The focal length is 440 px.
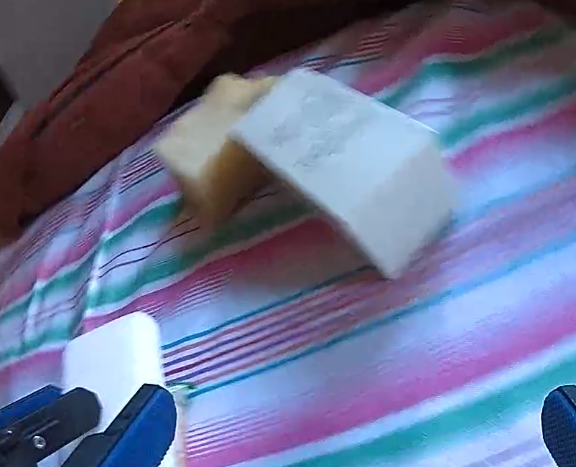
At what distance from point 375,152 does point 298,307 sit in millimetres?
84

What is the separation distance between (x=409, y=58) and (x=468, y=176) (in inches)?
3.88

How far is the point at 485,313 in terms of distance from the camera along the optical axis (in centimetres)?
16.6

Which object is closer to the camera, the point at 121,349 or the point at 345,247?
the point at 121,349

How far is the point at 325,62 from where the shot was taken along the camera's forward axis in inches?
11.80

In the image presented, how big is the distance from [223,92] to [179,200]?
78 mm

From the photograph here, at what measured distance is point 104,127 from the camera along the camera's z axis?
1.129 ft

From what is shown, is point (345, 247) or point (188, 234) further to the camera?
point (188, 234)

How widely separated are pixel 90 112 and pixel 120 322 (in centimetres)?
21.6

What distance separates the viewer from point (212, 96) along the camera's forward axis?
256mm

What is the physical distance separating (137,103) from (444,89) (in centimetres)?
24.0

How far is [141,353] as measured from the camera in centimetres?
18.9

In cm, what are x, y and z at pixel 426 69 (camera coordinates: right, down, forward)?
(7.9, -9.9, 23.9)

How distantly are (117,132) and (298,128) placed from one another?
0.727 ft

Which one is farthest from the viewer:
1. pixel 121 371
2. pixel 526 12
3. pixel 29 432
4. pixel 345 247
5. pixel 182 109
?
pixel 182 109

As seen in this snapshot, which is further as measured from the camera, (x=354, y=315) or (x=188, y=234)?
(x=188, y=234)

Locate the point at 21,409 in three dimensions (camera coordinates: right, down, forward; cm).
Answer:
(-13.5, 8.2, 17.6)

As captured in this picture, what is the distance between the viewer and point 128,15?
40.7 centimetres

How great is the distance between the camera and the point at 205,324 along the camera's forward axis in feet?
0.748

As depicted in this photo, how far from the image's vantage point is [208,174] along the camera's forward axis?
0.229 meters

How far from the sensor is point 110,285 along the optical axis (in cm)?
27.8

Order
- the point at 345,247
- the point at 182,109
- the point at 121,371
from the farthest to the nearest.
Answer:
1. the point at 182,109
2. the point at 345,247
3. the point at 121,371

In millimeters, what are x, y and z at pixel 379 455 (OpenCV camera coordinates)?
(34, 87, 155)
